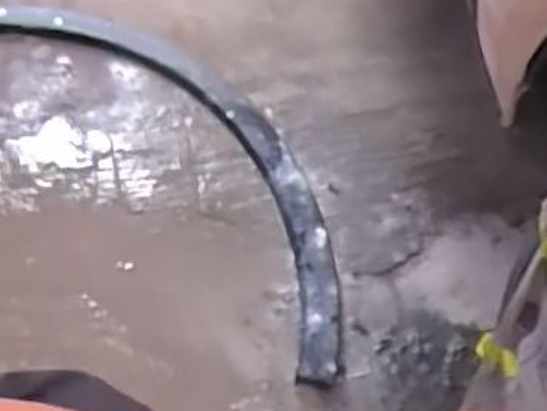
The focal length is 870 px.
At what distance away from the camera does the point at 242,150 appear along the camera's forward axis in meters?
1.10

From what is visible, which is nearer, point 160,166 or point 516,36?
point 516,36

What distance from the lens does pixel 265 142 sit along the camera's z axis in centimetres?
109.7

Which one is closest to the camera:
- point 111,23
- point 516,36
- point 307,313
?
point 516,36

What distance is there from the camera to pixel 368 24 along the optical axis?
1.23 metres

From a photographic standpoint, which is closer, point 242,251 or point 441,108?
point 242,251

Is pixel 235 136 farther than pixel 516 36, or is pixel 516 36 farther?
pixel 235 136

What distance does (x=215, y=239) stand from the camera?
103.5cm

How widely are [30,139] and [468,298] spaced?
0.57 metres

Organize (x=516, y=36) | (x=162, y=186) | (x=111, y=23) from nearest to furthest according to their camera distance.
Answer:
(x=516, y=36) → (x=162, y=186) → (x=111, y=23)

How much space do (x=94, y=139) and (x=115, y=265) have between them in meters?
0.19

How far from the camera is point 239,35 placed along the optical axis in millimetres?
1233

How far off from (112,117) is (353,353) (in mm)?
429

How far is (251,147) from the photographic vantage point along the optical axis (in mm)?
1098

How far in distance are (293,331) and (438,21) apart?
0.51 metres

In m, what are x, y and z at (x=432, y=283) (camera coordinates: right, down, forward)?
(0.186, 0.091, 1.026)

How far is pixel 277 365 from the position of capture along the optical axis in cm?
95.5

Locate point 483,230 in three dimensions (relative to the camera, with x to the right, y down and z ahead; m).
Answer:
(0.252, 0.031, 1.058)

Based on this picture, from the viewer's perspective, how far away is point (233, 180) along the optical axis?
108.0cm

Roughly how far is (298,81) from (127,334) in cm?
42.2

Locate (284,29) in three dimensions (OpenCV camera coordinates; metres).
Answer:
(0.015, -0.243, 1.202)

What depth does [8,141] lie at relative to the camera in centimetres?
107.0

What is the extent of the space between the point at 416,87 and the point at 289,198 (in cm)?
25.2
